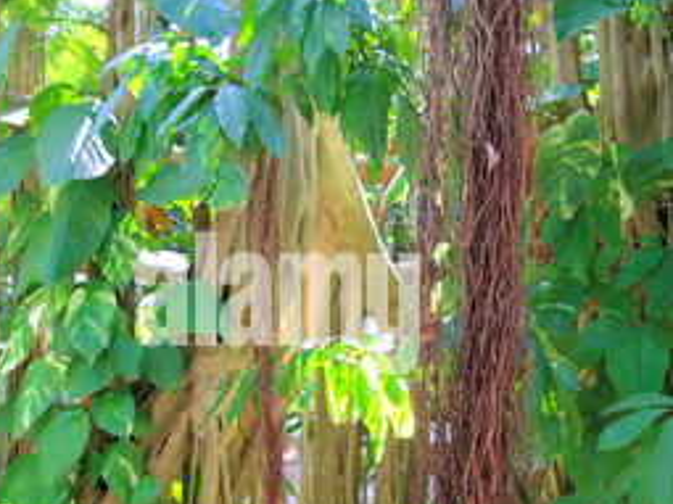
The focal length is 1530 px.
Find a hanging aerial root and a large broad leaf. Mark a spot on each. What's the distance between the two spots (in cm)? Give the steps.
Hanging aerial root: at (265, 365), depth ≈ 370.1 cm
Large broad leaf: at (77, 228), depth ≈ 370.9 cm
Offset in the image plane ≈ 56.5 cm
Depth offset = 370.9 - 370.1 = 0.8 cm
Total distance = √(offset in the image plane² + depth offset²) = √(56.5² + 0.8²) = 56.5 cm
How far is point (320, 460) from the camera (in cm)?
453.8
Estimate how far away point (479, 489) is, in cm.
288.2
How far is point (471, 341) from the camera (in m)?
2.854
